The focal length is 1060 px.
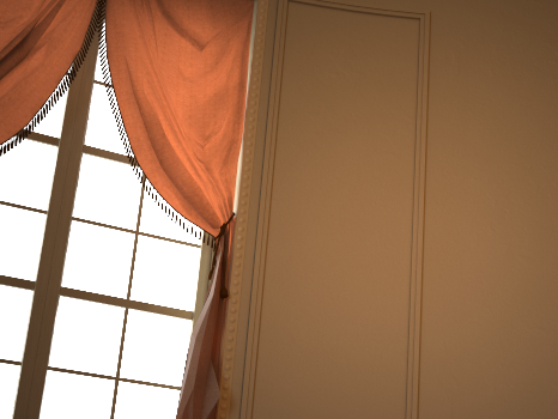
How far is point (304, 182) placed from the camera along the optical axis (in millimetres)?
4532

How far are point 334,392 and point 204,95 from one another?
4.53 feet

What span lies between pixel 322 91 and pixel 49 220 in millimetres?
1289

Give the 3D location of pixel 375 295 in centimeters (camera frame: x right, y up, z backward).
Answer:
(40, -35, -437)

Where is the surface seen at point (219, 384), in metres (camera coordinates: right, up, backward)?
(-0.23, -0.68, -4.17)

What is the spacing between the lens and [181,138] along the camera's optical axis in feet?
14.8

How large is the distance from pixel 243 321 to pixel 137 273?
511 mm

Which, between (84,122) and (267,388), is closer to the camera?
(267,388)

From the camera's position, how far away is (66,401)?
13.7 ft

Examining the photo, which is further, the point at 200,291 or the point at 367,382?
the point at 200,291

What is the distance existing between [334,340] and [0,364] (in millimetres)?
1282

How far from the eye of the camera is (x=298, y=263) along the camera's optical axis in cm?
440

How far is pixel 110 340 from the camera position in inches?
170

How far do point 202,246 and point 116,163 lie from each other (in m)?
0.50

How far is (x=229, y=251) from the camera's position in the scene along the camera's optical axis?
4394 mm

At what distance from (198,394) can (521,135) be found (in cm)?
181

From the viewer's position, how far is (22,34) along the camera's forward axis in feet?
14.1

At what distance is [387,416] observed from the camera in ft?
13.7

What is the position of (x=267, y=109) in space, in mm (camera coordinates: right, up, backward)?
(-46, 431, -4625)

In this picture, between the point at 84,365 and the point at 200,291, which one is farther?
the point at 200,291

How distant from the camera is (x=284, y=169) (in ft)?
14.9
